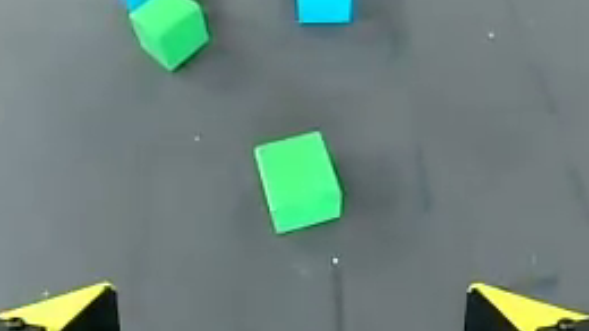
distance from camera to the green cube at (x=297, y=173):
0.20 m.
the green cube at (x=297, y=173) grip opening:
0.03 m.
